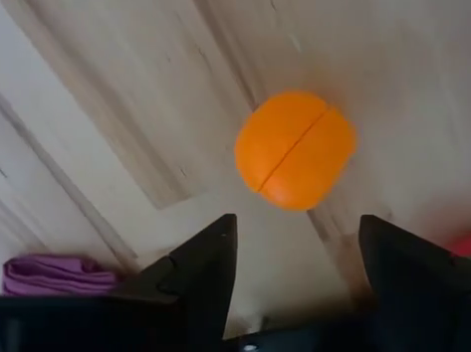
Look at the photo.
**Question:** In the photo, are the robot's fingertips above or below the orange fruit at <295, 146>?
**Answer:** below

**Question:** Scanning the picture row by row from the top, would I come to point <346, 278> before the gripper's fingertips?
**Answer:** no

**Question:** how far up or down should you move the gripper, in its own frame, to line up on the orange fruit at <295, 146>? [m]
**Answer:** 0.022 up

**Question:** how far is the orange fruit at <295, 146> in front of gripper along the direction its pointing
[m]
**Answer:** 0.031

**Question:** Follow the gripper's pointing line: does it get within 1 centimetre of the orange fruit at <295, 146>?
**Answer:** no

